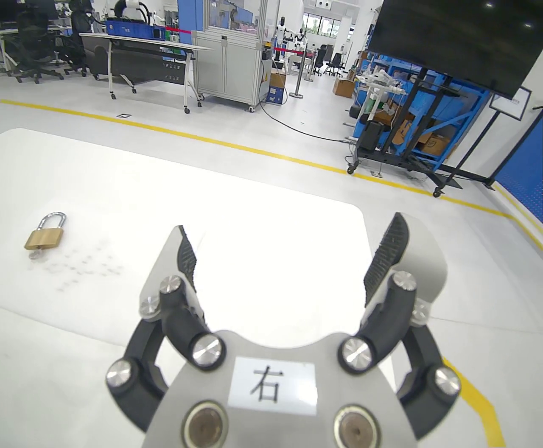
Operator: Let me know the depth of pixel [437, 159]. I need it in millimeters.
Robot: 2605
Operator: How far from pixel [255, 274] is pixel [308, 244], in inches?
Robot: 4.7
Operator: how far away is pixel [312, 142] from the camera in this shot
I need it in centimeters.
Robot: 250.4
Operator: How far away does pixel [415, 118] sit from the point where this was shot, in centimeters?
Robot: 229.8
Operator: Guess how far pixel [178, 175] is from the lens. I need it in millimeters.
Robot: 464
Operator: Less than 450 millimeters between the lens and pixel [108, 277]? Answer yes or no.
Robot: yes
